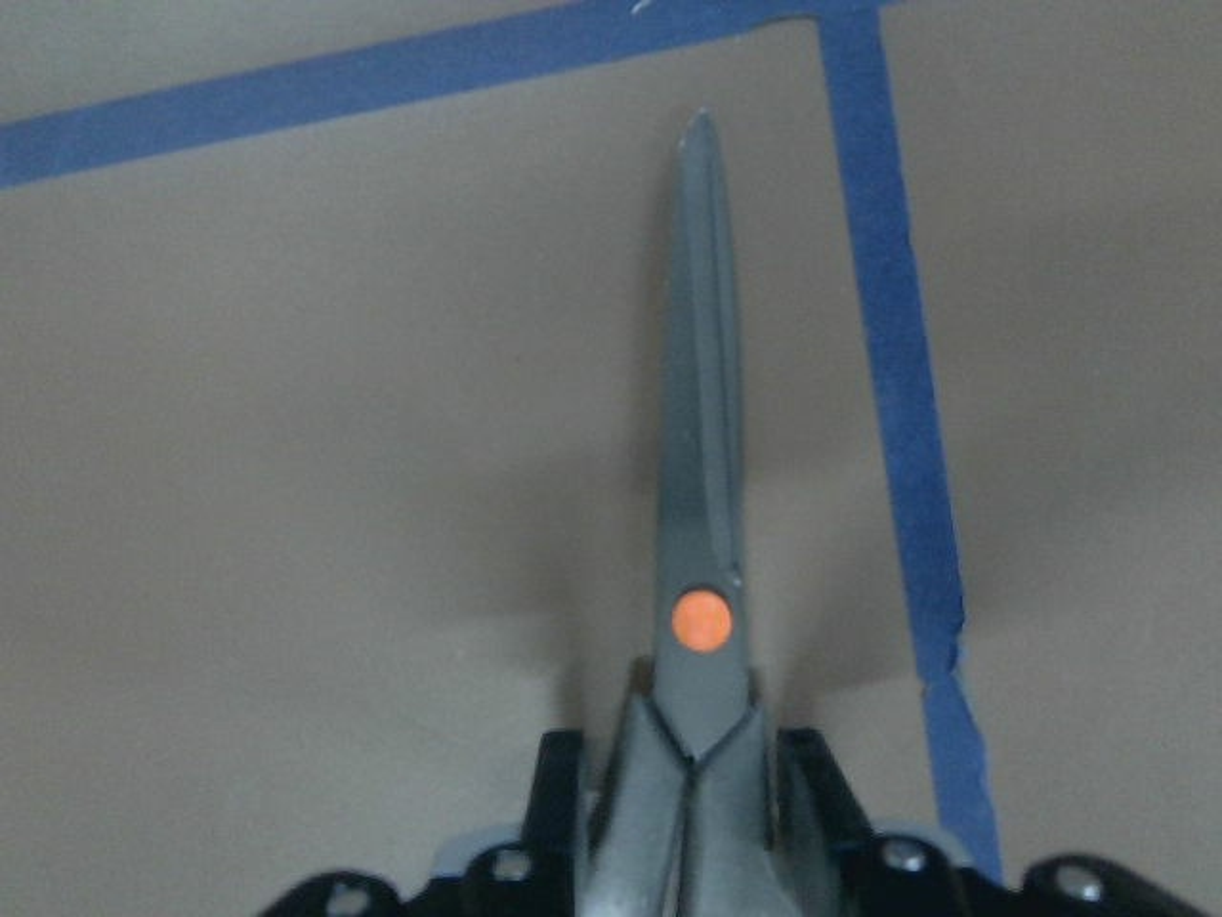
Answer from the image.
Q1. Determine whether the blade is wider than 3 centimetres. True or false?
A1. False

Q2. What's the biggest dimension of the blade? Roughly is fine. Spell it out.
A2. Eleven centimetres

